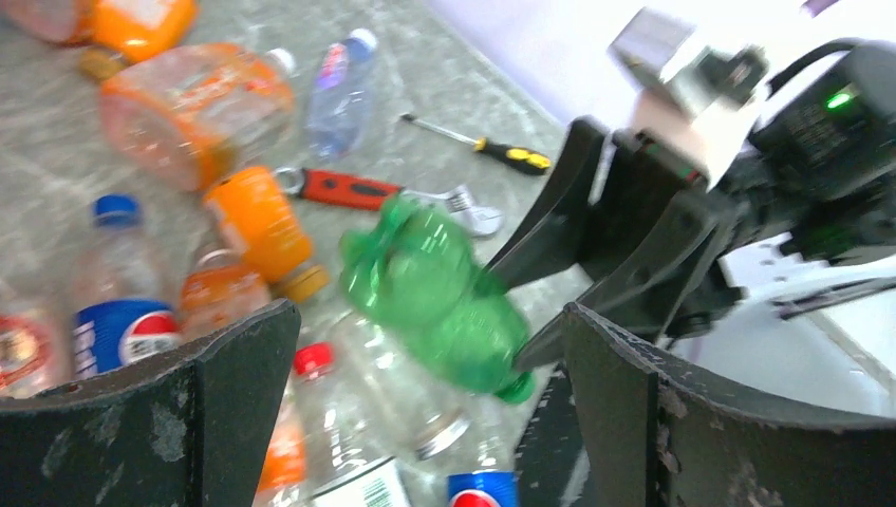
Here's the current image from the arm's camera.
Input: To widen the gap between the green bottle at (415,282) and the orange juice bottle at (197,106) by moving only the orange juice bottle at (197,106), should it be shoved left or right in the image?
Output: left
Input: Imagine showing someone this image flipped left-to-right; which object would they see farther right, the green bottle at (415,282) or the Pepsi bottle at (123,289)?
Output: the Pepsi bottle
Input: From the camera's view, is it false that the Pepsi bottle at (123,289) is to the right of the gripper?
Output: yes
